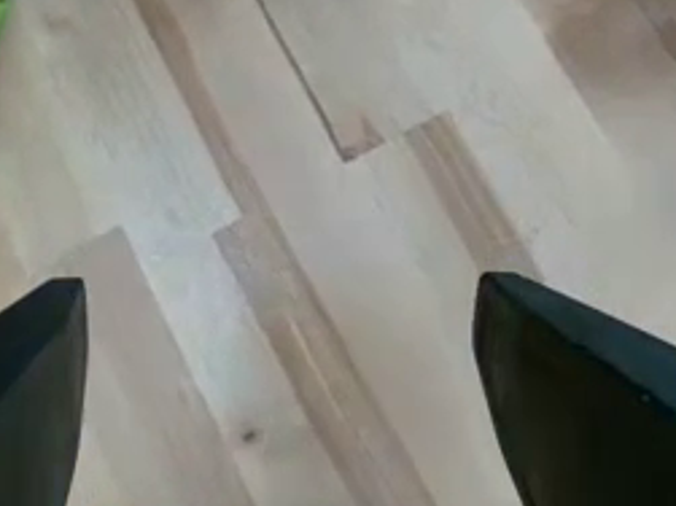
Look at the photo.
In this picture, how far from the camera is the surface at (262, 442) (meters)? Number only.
0.331

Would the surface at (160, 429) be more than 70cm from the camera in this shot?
No

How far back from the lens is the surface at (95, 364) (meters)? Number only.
0.334

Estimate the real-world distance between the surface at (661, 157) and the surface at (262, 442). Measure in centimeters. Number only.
17.8

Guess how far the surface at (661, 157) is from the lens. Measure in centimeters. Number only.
33.2

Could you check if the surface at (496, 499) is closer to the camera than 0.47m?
Yes

